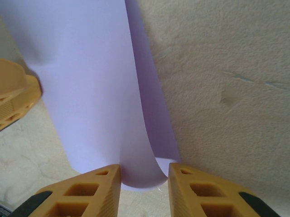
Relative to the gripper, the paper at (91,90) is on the left.
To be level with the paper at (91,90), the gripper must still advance 0.028 metres.
